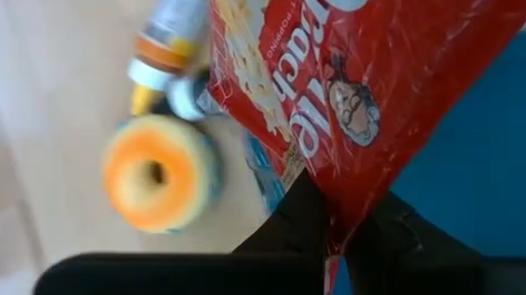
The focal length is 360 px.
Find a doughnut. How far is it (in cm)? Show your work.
Pixel: (162, 176)
Endpoints: (118, 130), (201, 213)
Size in pixels = √((201 - 118)² + (213 - 130)²) = 117 px
True size ≈ 8.1 cm
Depth = focal length · true size / size in pixels = 360 · 8.1 / 117 = 24.9 cm
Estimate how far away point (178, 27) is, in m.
0.23
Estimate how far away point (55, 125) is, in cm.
28.3
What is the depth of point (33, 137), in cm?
28.8
